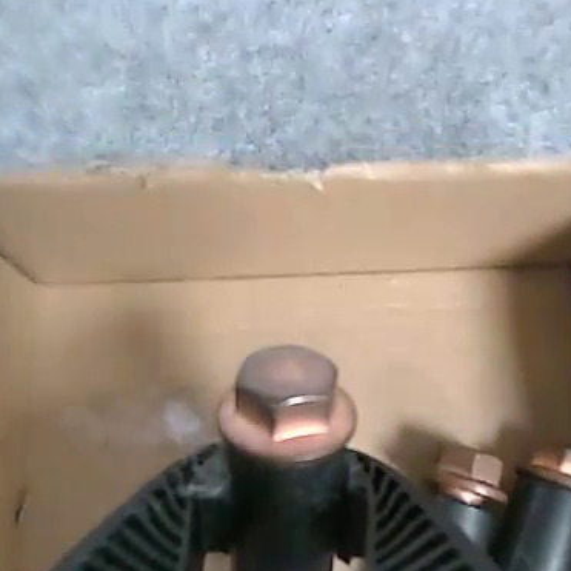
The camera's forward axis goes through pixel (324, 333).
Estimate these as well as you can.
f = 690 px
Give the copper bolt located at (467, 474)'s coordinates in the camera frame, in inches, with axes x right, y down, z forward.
(1.3, 1.3, 6.2)
